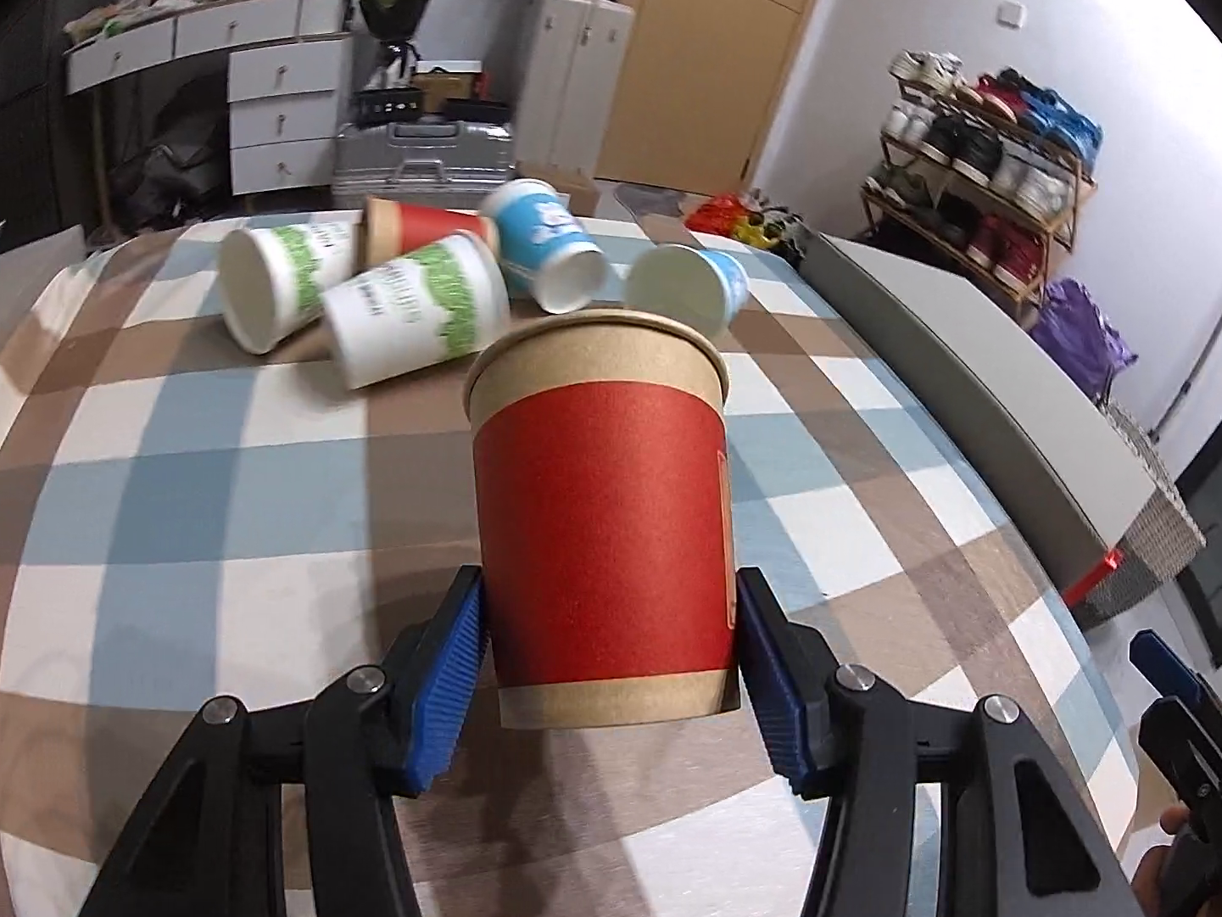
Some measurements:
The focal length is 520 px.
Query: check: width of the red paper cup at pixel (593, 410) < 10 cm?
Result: yes
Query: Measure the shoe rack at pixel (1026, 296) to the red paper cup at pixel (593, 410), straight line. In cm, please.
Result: 137.7 cm
